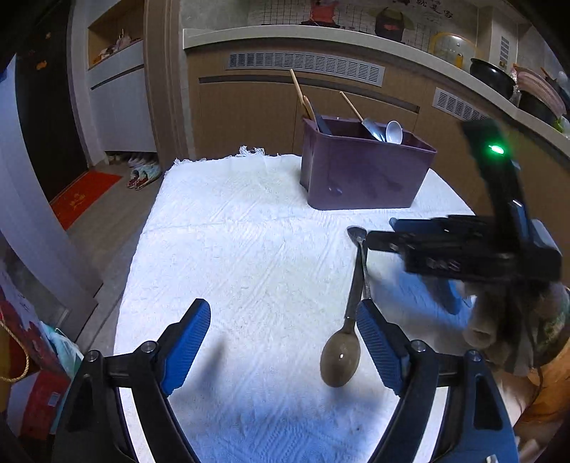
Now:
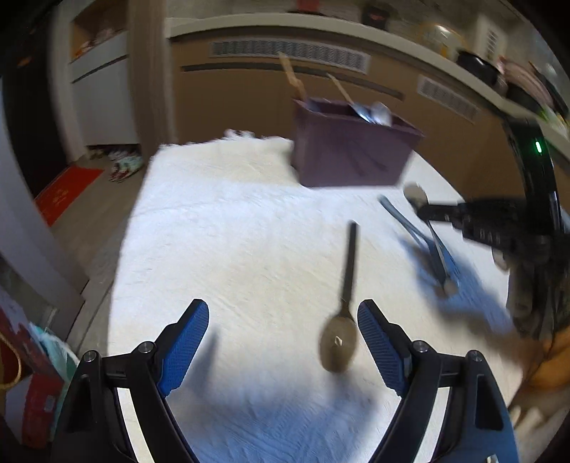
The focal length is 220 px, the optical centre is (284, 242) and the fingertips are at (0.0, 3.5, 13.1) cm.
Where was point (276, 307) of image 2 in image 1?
[275, 332]
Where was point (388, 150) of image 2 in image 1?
[402, 169]
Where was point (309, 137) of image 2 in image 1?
[317, 158]
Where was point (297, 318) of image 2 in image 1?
[296, 342]
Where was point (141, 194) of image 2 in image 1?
[151, 210]
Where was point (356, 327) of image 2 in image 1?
[358, 341]
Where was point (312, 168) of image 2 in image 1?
[321, 189]
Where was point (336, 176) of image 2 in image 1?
[345, 198]
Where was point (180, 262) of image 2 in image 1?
[185, 282]
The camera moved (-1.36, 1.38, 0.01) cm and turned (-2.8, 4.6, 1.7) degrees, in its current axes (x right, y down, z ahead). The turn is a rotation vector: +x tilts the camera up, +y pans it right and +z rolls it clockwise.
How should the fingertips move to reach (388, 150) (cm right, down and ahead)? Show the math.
In image 1: (402, 169)
Lens distortion: too large to triangulate
Depth by eye: about 26.0 cm
Right of the camera: about 14.4 cm
Down from the camera: about -12.7 cm
From the fingertips = (right, down, depth) - fingertips = (14.4, -12.7, 26.0) - (0.0, 3.5, 13.1) = (14.4, -16.2, 12.9) cm
Between the fingers? no
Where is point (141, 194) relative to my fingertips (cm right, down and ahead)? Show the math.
In image 1: (151, 210)
Lens distortion: too large to triangulate
Depth by eye: about 25.0 cm
Right of the camera: about -19.6 cm
Down from the camera: about -6.5 cm
From the fingertips = (right, down, depth) - fingertips = (-19.6, -6.5, 25.0) - (0.0, 3.5, 13.1) = (-19.6, -10.0, 11.9) cm
Between the fingers? no
